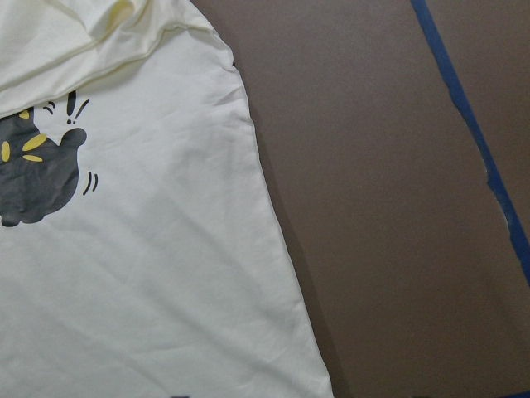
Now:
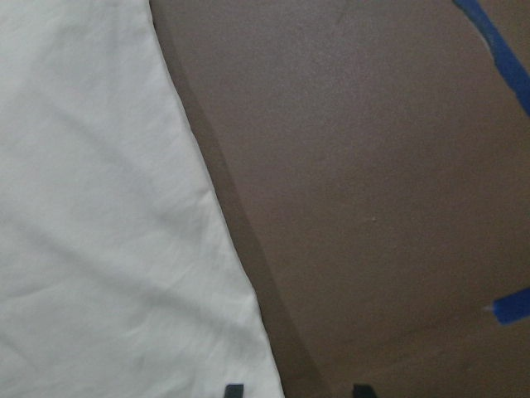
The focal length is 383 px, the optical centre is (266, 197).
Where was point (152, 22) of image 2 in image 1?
[259, 159]
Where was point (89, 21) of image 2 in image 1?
[209, 146]
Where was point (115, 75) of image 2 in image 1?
[230, 196]
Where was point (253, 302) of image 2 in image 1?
[328, 382]
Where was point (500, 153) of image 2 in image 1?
[502, 304]
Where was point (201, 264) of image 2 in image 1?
[292, 349]
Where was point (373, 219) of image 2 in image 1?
[412, 336]
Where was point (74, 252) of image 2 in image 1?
[201, 326]
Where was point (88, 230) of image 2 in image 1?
[211, 311]
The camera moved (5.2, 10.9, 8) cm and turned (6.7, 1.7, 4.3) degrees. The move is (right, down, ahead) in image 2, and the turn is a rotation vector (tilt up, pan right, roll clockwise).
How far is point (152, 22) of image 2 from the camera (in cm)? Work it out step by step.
Same point in image 1: (259, 159)
Lens distortion: small
Without the rotation = (259, 159) rotated by (-6.7, -1.7, -4.3) degrees = (247, 205)
Parallax in y = 205 - 22 = 183 px
Pixels from centre = 205 - 197 = 8 px
Depth = (focal length * move down - pixels from centre * move ahead) / parallax = (383 * 10.9 - 8 * 8) / 183 = (4174.7 - 64) / 183 = 4110.7 / 183 = 22.5 cm
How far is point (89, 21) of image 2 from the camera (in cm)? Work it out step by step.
Same point in image 1: (209, 146)
Lens distortion: small
Without the rotation = (209, 146) rotated by (-6.7, -1.7, -4.3) degrees = (196, 196)
Parallax in y = 196 - 21 = 175 px
Pixels from centre = 196 - 197 = -1 px
Depth = (focal length * move down - pixels from centre * move ahead) / parallax = (383 * 10.9 - (-1) * 8) / 175 = (4174.7 - (-8)) / 175 = 4182.7 / 175 = 23.9 cm
